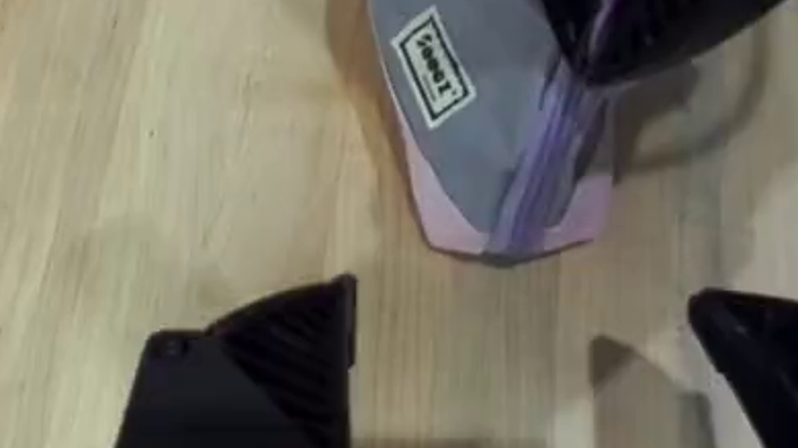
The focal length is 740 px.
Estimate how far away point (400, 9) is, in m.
0.27
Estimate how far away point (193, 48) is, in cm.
31.7
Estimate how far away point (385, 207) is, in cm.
29.8
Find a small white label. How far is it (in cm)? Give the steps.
Pixel: (438, 78)
Edge pixels: (410, 78), (455, 57)
Size in the image = sqrt((455 - 410)**2 + (78 - 57)**2) = 50 px
Real size ~ 1.7 cm
Distance from the camera = focal length * real size / size in the image = 740 * 1.7 / 50 = 25.2 cm
